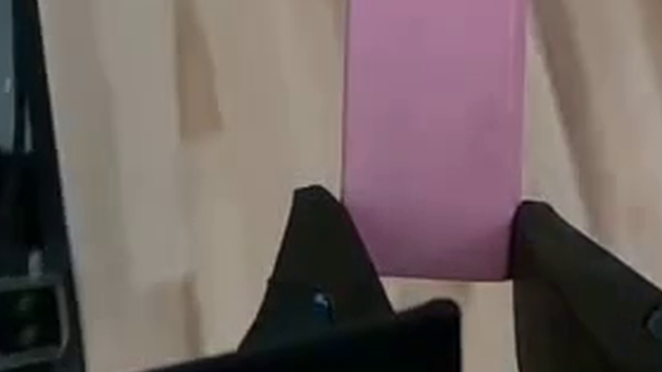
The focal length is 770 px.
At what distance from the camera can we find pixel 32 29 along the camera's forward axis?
519mm

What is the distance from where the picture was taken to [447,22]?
0.102m

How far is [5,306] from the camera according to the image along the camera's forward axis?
460 mm

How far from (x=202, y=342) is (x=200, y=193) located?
0.079 metres

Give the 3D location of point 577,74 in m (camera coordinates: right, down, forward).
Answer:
(0.104, -0.047, 0.311)

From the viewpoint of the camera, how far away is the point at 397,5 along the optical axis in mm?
104

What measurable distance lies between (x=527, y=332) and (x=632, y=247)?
0.736 feet

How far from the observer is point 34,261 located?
48.4 cm

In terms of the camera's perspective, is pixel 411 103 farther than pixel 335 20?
No

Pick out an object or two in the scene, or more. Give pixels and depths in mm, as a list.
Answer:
- small oblong pink block (437, 8): 102 mm

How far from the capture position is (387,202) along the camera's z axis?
10.7 cm

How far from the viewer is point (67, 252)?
0.498 metres

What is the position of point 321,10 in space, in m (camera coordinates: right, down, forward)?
(-0.004, -0.089, 0.388)

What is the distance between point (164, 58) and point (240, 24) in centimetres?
5.8

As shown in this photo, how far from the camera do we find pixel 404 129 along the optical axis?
0.345 ft

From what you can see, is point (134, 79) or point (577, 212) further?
point (134, 79)

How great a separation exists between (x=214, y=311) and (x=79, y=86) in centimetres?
17.0

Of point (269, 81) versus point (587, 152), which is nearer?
point (587, 152)
